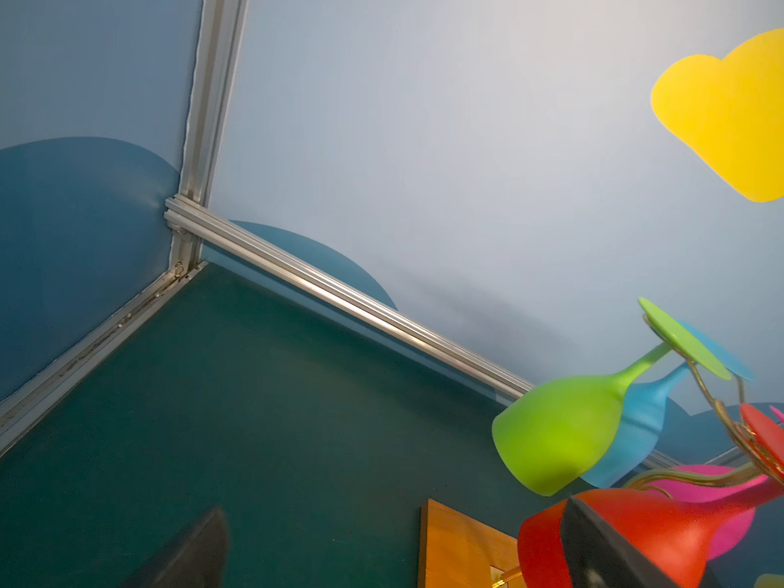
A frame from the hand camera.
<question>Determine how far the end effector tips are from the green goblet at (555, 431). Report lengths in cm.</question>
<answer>22.9 centimetres.</answer>
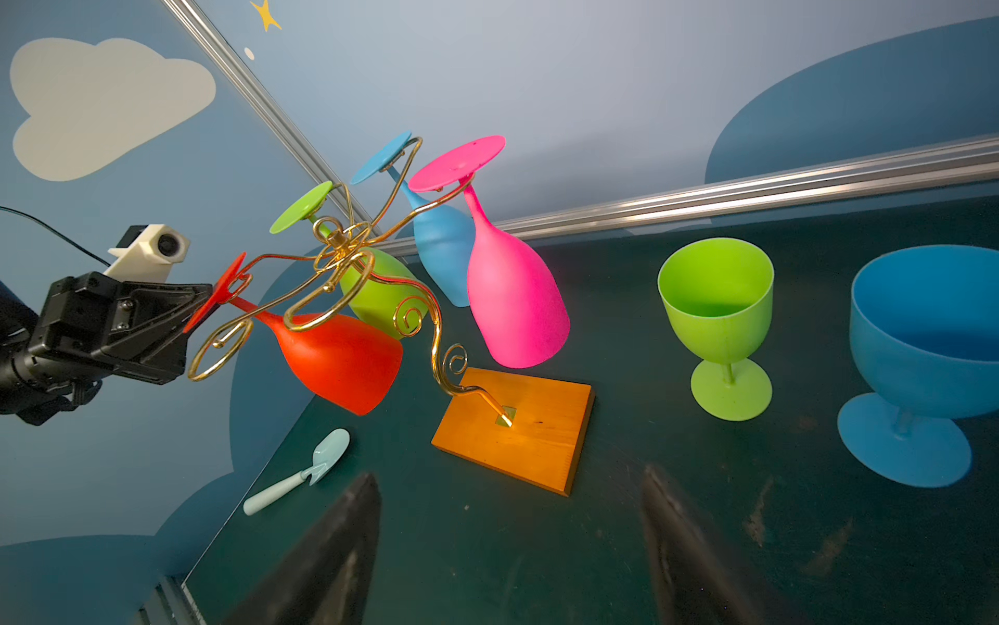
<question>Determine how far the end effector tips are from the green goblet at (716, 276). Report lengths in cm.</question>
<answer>31.3 centimetres.</answer>
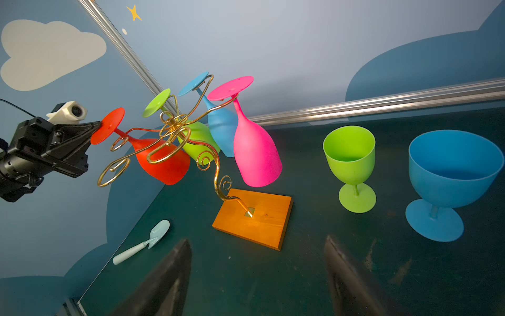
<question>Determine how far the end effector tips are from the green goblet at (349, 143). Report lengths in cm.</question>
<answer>32.8 centimetres.</answer>
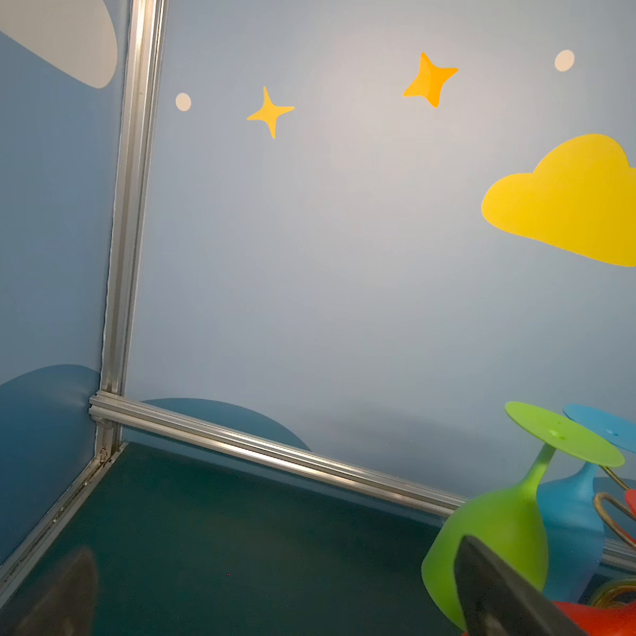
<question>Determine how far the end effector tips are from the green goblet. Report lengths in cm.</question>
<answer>26.5 centimetres.</answer>
